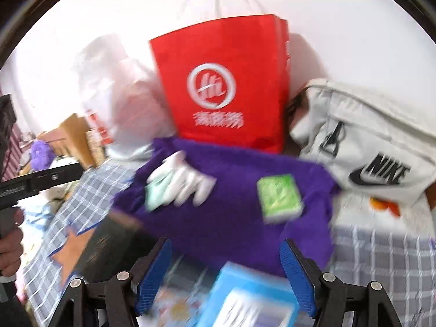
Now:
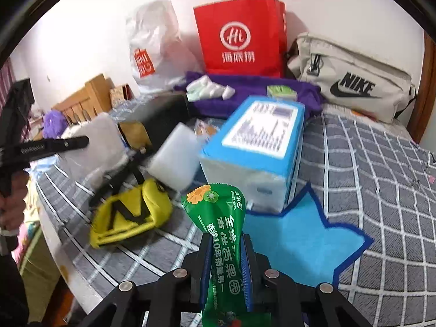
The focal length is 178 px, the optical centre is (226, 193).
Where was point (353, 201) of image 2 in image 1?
out of view
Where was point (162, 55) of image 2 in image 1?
[116, 122]
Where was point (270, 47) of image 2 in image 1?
[265, 107]
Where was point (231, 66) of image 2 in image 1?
[208, 131]
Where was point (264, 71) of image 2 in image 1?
[256, 142]
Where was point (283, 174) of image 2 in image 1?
out of view
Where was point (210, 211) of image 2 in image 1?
out of view
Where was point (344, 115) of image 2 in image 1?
[361, 220]
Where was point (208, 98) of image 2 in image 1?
[176, 204]
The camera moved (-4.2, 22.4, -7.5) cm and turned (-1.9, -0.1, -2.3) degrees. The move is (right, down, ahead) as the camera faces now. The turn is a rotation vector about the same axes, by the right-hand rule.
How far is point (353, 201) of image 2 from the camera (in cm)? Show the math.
Same point in image 1: out of view, so can't triangulate
Depth by eye ≈ 16.6 cm
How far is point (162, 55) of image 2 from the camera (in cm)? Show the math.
Same point in image 1: (116, 122)
Lens distortion: too large to triangulate
Depth by eye ≈ 36.6 cm
